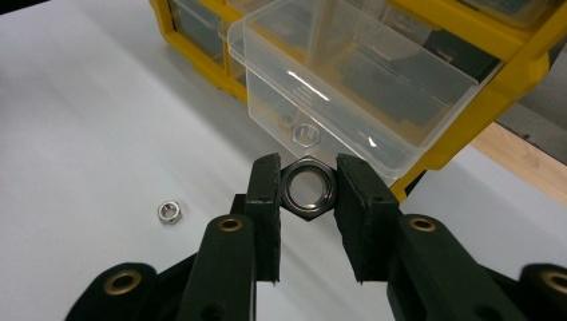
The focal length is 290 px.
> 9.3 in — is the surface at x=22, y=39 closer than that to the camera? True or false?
False
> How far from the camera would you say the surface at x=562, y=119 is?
52.9 in
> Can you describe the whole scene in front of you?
Your black gripper is holding a metal nut above a pale work surface, and another nut lies on the surface to the left. Ahead is a yellow storage cabinet with clear plastic drawers, one of which is pulled open.
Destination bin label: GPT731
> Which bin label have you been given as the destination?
GPT731
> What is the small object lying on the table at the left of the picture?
It is a small silver metal nut.
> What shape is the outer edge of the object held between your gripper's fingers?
Its outer edge is hexagonal.
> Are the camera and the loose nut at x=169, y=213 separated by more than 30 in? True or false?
False
